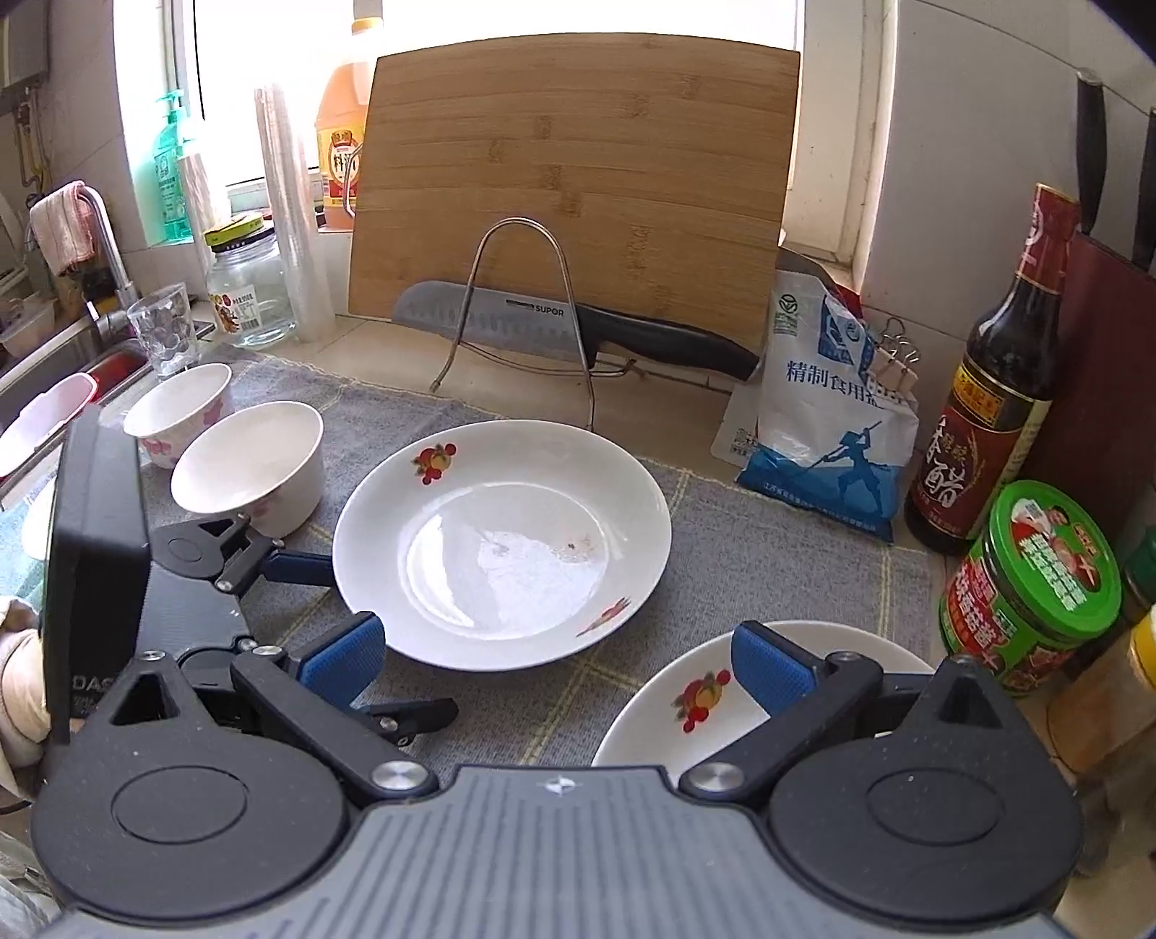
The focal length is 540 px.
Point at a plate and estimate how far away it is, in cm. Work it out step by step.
Position in the image: (499, 546)
Edges: (335, 573), (669, 517)
Size in the image = sqrt((669 - 335)^2 + (573 - 517)^2) = 339 px
Physical size: about 17.8 cm
Distance from the camera = focal length * physical size / size in the image = 540 * 17.8 / 339 = 28.4 cm
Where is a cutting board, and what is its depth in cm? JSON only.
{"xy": [644, 148], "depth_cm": 31.6}
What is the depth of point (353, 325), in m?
0.57
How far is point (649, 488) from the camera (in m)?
0.30
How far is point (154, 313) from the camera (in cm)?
45.1
